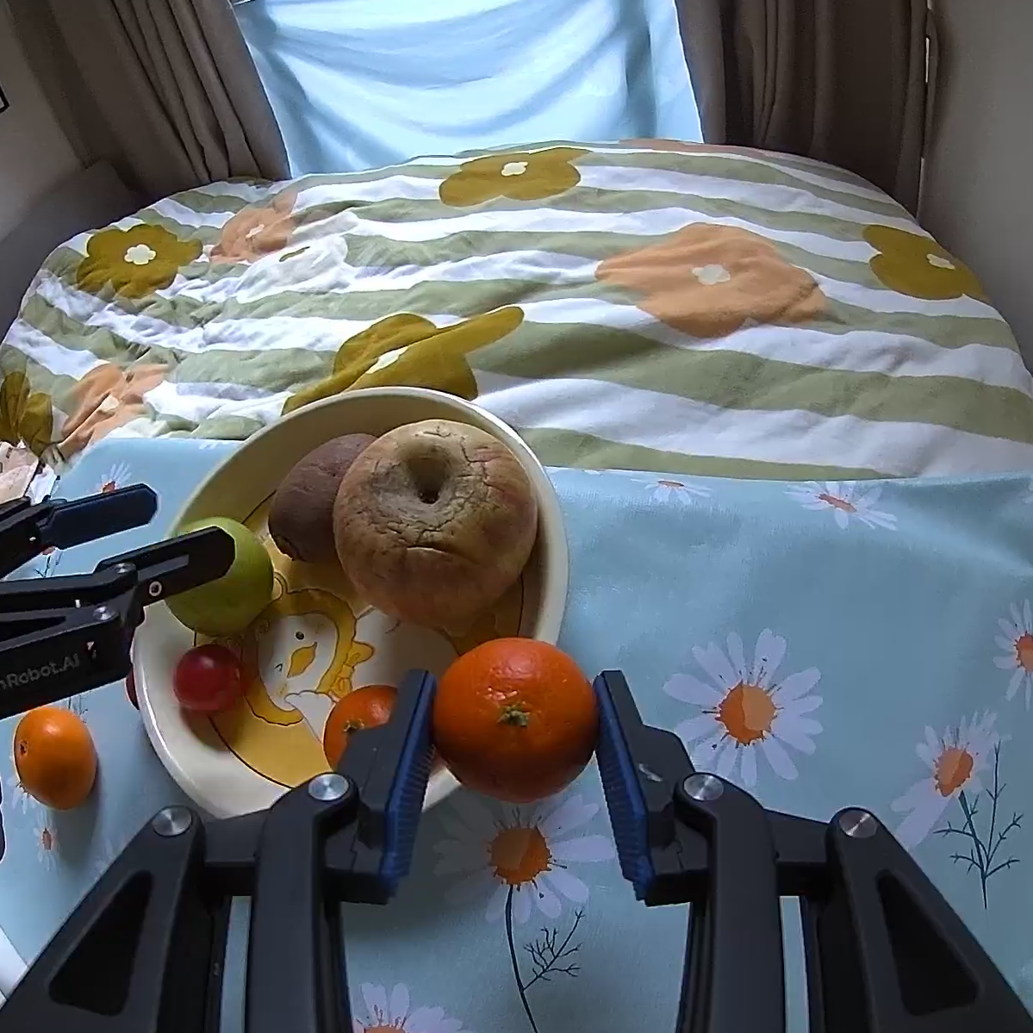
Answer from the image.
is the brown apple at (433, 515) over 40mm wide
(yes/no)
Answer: Yes.
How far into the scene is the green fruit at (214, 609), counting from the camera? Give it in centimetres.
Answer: Around 20cm.
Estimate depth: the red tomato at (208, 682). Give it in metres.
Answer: Around 0.19m.
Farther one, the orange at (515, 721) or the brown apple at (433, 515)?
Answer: The brown apple.
